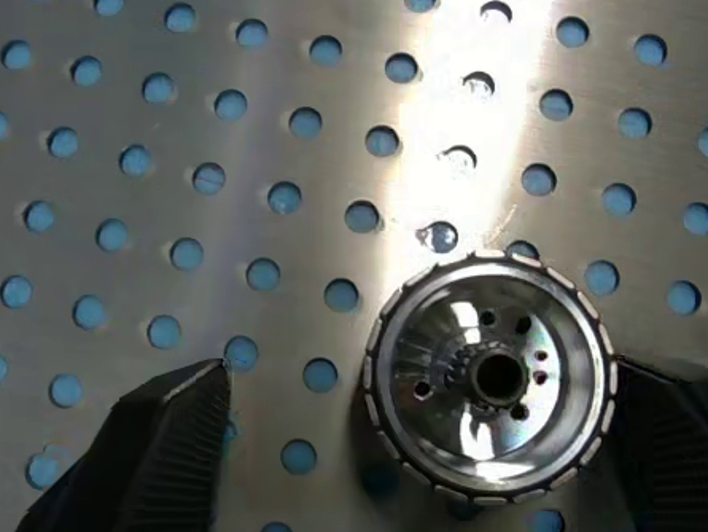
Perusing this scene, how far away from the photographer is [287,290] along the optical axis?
11.6 cm

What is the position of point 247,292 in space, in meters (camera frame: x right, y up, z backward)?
(-0.020, -0.005, -0.116)

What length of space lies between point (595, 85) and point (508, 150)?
0.072 feet

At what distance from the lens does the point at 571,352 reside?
0.094 metres

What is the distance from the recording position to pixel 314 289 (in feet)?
0.381

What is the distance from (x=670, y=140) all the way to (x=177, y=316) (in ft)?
0.325

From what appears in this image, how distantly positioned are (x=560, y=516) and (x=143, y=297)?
0.275 ft

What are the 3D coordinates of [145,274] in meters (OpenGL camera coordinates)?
(-0.039, -0.002, -0.117)

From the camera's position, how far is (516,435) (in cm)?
9.5

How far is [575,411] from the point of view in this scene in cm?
9.4

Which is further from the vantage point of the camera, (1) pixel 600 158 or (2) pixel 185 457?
(1) pixel 600 158

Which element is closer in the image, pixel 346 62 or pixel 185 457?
pixel 185 457

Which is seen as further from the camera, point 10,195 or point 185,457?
point 10,195

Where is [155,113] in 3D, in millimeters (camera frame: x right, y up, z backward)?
(-39, 30, -124)

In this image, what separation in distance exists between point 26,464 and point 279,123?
0.079m

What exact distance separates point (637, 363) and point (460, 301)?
2.9cm

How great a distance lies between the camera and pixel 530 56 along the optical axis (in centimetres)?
12.5

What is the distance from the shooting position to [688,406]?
78mm

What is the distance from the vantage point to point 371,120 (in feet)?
0.404

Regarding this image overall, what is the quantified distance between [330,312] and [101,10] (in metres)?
0.079

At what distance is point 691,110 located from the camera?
0.401 ft
